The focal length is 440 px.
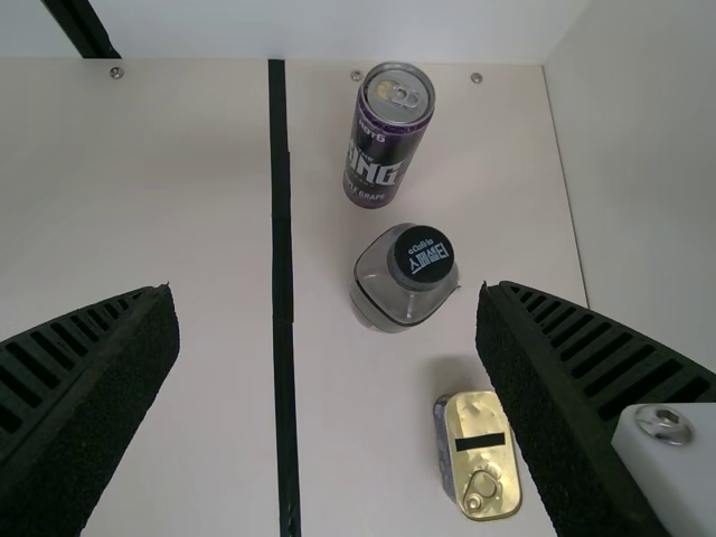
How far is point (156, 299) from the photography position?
3.79 inches

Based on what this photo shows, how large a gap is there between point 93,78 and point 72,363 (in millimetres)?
495

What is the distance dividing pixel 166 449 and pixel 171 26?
40.1 centimetres

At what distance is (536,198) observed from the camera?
0.48 metres

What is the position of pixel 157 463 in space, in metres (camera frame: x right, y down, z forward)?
(-0.173, 0.168, 0.373)

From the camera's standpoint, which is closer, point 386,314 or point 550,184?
point 386,314

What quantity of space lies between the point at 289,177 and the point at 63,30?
0.857 ft

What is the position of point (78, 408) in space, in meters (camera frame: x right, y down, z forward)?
(-0.043, 0.022, 0.067)

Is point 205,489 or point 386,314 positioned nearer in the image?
point 386,314

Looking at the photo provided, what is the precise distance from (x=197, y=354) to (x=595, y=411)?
382 millimetres

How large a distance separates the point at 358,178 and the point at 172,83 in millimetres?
239

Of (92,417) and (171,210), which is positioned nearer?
(92,417)

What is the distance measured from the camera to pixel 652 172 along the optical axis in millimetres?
369

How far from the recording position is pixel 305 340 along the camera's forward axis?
41.3 cm

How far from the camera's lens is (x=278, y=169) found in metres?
0.45

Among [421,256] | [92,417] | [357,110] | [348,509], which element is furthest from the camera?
[348,509]

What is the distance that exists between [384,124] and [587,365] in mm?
262

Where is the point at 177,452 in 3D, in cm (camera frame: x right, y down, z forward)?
(-15.7, 16.0, 37.7)

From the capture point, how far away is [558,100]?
0.49 meters

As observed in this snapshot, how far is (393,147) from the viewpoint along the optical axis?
0.33 metres

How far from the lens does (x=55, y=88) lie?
450 mm

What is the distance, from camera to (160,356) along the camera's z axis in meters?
0.10

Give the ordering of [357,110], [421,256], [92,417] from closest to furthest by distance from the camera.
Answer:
[92,417] < [421,256] < [357,110]
